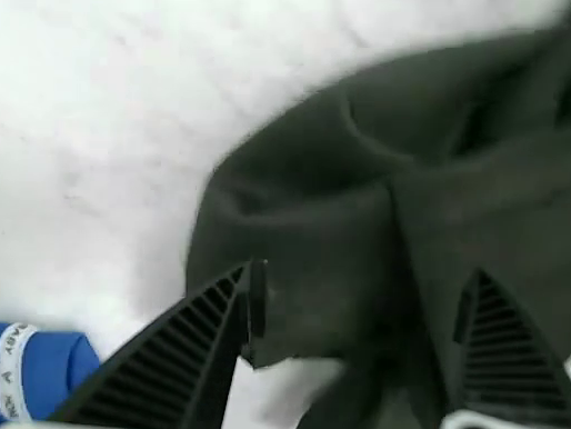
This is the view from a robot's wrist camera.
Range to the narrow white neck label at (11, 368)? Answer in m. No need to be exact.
0.20 m.
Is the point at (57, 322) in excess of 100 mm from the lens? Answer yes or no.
Yes.
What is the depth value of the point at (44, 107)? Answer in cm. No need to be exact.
17 cm.
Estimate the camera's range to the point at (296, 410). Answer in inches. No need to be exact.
10 in.
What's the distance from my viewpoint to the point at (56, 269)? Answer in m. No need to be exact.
0.20 m.
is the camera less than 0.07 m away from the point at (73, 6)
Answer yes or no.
No.
